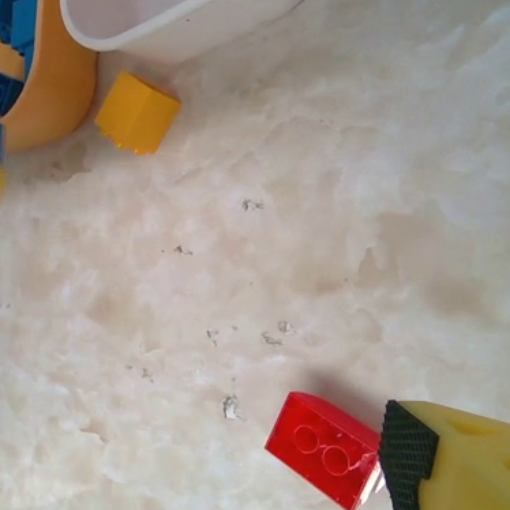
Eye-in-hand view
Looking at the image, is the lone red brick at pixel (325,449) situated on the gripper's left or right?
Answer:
Right
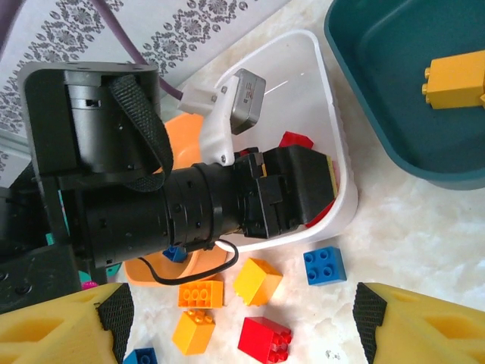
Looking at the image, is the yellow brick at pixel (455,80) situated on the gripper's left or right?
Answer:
Right
